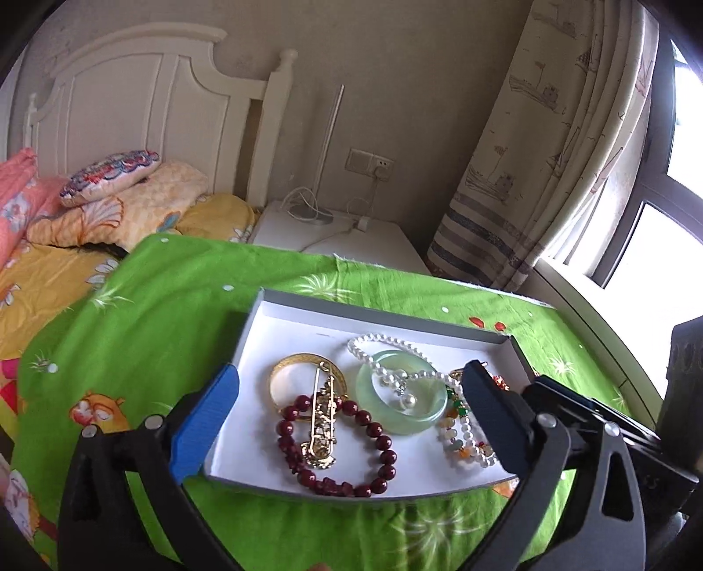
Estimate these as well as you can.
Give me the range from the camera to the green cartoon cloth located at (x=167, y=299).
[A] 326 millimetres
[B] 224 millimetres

B

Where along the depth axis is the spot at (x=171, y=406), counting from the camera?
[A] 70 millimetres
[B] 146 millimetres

B

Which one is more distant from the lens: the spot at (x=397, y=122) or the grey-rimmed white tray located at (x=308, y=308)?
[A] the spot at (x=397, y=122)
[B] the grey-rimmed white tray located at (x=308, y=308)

A

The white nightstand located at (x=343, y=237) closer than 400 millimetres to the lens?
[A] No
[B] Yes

A

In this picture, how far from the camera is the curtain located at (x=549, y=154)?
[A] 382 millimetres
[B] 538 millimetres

B

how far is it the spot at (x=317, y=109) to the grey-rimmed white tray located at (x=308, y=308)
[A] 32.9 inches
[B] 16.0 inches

A

